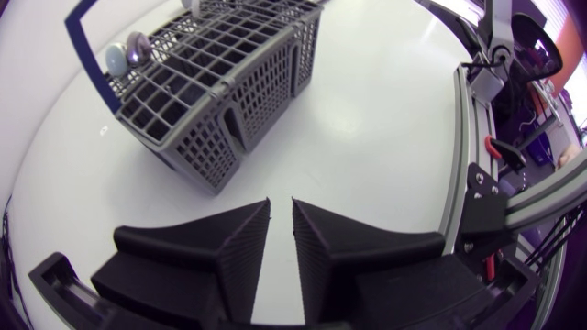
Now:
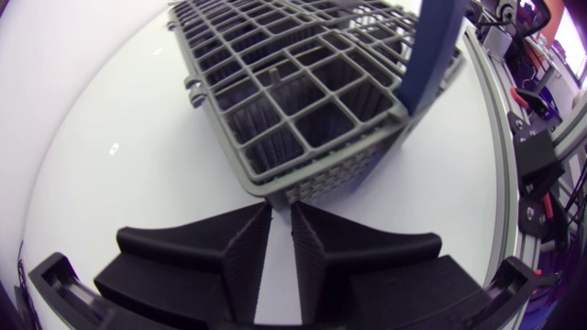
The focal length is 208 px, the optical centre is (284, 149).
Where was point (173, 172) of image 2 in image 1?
[146, 162]
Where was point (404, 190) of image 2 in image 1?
hidden
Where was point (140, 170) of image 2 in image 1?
[122, 154]
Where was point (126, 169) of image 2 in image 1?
[110, 150]
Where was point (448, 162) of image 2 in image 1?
[383, 201]
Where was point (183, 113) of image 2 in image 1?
hidden
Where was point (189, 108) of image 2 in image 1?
hidden
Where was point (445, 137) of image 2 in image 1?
[389, 176]
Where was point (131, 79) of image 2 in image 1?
hidden
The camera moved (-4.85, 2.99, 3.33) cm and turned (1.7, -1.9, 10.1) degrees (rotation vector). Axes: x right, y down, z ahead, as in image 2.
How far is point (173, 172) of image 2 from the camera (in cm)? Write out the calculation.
Match in image 1: (146, 162)
Lens distortion: too large to triangulate
Depth by eye ≈ 20.3 cm
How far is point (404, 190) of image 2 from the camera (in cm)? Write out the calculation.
Match in image 1: hidden, so can't triangulate
Depth by eye ≈ 16.9 cm
